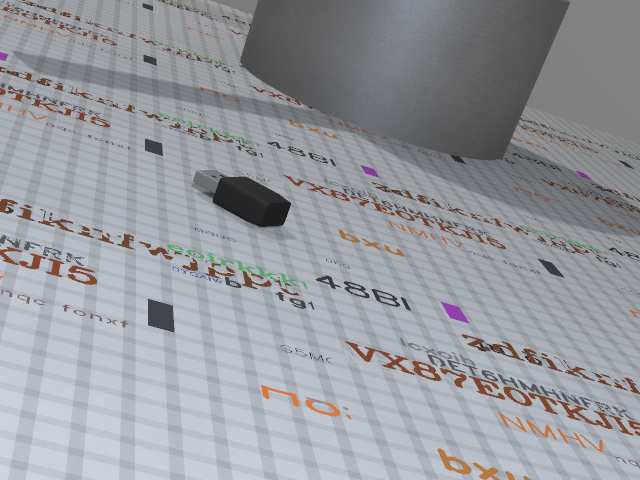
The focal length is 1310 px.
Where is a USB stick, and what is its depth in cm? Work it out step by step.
Location: (245, 198)
Endpoints: (196, 172), (285, 219)
Size in the image = sqrt((285 - 196)^2 + (219 - 172)^2) = 101 px
Real size: about 3.6 cm
Depth = focal length * real size / size in the image = 1310 * 3.6 / 101 = 46.7 cm
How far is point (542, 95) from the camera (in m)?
3.919
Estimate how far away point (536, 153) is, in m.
0.813
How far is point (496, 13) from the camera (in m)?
0.681
